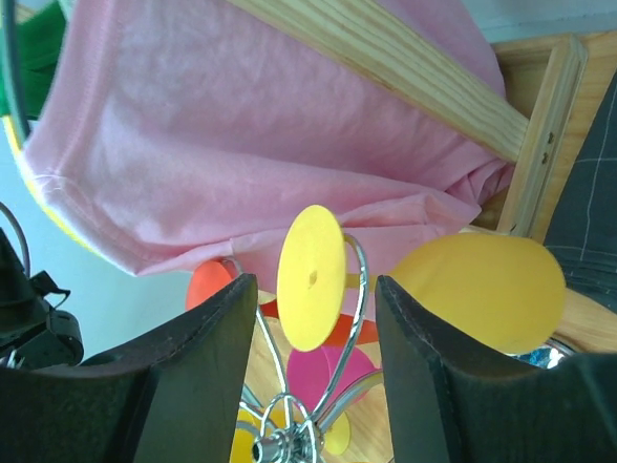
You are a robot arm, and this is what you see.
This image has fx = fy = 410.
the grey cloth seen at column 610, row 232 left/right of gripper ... Right
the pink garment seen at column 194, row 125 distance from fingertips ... 16.7 cm
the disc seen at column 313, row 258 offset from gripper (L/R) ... Left by 0.4 cm
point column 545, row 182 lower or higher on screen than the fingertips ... Higher
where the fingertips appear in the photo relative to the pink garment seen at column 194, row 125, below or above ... Below
